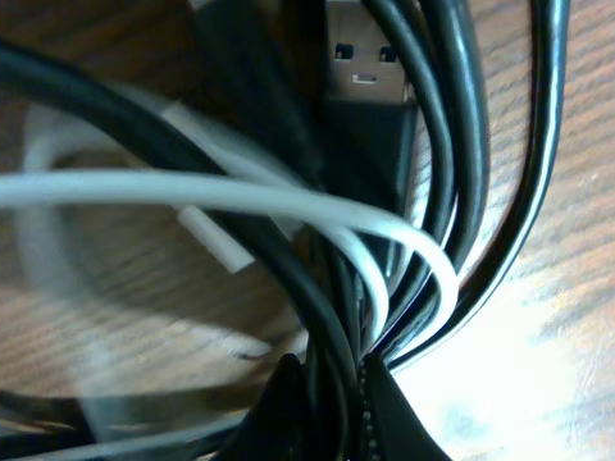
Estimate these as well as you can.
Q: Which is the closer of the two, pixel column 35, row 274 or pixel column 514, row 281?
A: pixel column 35, row 274
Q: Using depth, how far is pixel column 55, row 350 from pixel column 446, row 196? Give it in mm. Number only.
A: 88
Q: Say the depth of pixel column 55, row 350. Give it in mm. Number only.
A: 92
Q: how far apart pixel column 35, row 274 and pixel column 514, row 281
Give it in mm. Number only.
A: 105
